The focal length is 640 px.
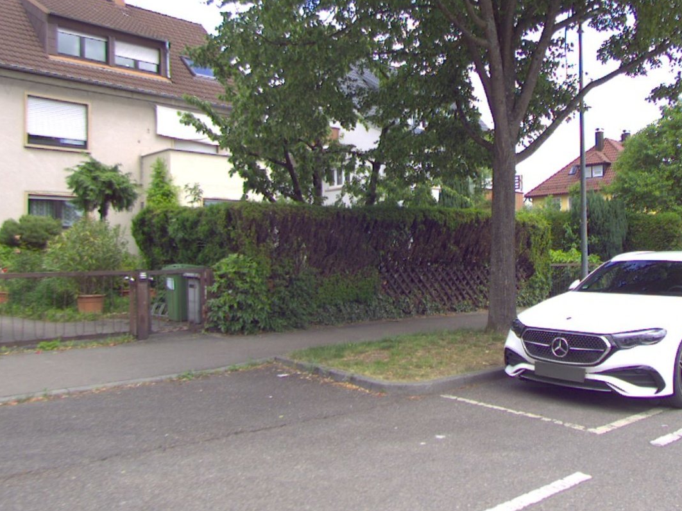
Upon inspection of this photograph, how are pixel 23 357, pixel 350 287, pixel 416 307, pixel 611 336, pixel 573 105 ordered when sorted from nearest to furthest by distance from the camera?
pixel 611 336 → pixel 23 357 → pixel 573 105 → pixel 350 287 → pixel 416 307

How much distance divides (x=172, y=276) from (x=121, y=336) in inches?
90.7

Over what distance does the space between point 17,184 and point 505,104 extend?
632 inches

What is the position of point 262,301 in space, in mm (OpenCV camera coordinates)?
(-1267, 729, 10512)

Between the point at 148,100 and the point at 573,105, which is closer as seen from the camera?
the point at 573,105

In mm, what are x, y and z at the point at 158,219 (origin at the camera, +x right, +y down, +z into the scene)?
(-3586, -683, 12864)

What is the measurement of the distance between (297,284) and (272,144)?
2.60 metres

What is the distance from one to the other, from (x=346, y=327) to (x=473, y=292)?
166 inches

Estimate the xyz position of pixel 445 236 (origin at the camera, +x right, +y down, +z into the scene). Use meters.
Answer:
(2.23, -0.39, 13.38)

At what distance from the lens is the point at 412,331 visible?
9719 mm

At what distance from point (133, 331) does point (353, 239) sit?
4.17 meters

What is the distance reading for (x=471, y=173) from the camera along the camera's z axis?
486 inches

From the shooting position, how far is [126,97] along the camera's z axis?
21823mm

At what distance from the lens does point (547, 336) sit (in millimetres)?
6536

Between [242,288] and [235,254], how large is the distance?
1.79ft

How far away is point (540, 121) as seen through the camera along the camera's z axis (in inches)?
434

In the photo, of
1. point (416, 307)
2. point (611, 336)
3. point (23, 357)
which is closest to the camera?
point (611, 336)

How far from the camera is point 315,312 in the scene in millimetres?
11436

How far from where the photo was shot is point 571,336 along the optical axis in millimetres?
6066

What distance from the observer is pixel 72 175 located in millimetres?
14833

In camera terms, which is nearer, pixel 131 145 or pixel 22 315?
pixel 22 315

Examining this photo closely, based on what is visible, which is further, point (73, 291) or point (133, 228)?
point (133, 228)

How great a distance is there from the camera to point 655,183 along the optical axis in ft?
69.4
